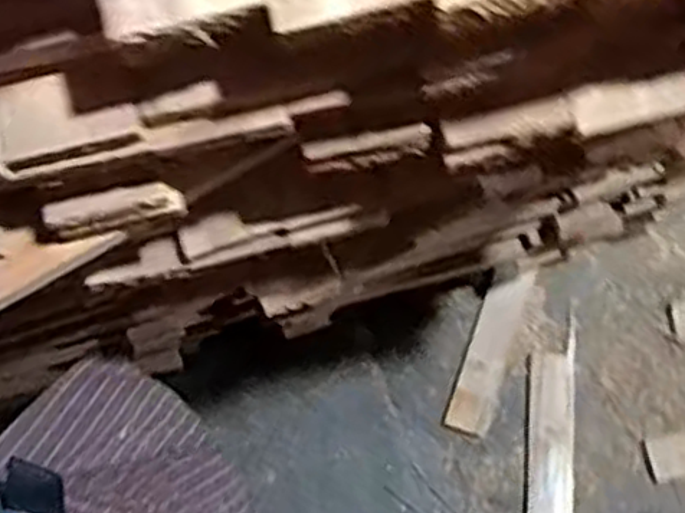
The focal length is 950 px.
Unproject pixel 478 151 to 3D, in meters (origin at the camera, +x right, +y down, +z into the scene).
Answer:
(0.068, -0.052, 0.473)

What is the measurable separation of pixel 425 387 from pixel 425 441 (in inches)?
3.12

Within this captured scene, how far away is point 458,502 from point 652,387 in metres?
0.335

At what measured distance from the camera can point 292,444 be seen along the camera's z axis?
1.355 metres

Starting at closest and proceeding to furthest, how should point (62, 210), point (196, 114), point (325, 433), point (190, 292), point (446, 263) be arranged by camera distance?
point (196, 114) → point (62, 210) → point (190, 292) → point (446, 263) → point (325, 433)

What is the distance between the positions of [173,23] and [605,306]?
3.838 ft

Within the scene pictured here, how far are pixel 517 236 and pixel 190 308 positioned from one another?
0.423 metres

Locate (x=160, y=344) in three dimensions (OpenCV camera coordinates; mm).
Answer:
(-219, 106, 1150)

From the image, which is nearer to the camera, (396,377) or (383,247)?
(383,247)

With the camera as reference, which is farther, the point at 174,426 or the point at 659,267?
the point at 659,267

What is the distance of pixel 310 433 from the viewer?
53.57 inches

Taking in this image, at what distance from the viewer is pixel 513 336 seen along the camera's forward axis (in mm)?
1394

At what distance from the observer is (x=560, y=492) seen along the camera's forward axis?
132.0cm

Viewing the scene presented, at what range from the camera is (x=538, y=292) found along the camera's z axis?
1421mm

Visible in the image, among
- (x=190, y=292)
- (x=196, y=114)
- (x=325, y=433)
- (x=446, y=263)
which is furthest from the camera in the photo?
(x=325, y=433)

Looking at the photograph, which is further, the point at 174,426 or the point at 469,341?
the point at 469,341

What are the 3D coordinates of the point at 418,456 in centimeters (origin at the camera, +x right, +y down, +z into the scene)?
(10.6, 28.1, 133.8)

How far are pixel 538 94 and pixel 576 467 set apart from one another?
98.1 centimetres

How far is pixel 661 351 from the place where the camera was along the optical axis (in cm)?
139.7

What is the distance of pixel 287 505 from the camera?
133.4cm

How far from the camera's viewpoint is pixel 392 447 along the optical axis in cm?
134.7

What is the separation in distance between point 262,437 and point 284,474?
0.198 ft

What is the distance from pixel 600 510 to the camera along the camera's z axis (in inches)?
51.55
